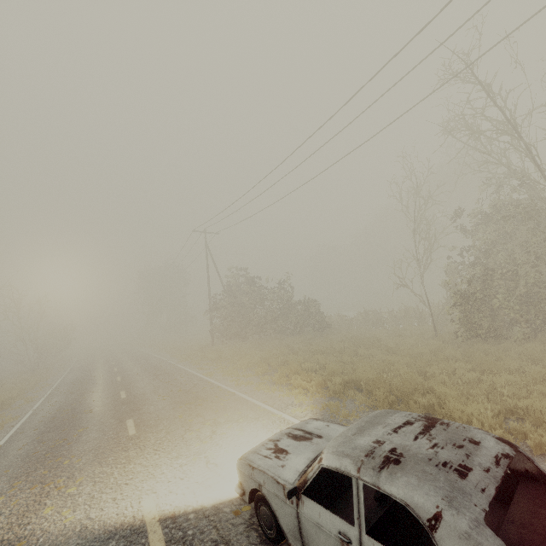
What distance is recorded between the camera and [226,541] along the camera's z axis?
3.59m

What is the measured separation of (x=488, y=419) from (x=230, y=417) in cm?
616

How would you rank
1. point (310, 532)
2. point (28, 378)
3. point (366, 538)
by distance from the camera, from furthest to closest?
point (28, 378) > point (310, 532) > point (366, 538)

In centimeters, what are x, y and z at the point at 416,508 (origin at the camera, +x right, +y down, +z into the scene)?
(109, 178, 207)

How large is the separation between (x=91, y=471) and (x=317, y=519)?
5799 mm

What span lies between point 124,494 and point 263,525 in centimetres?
302

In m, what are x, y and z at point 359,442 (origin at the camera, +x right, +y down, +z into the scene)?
(0.89, 1.74, 2.80)

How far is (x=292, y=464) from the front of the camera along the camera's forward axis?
3.47 m

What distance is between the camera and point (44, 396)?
15578 millimetres

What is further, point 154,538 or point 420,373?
point 420,373

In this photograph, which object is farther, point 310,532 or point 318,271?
point 318,271

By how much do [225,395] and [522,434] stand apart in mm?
8337

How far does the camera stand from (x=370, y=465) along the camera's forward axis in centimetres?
246

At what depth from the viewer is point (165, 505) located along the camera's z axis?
4.46 metres

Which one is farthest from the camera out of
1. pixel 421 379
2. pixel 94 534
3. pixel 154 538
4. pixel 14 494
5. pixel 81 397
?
pixel 81 397

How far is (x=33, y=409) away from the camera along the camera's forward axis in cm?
1270

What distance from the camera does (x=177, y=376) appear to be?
48.8 ft

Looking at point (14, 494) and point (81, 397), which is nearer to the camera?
point (14, 494)

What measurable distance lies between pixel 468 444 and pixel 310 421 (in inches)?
106

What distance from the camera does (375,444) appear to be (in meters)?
2.70

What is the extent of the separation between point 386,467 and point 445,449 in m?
0.60

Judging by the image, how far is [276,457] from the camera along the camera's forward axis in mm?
3688
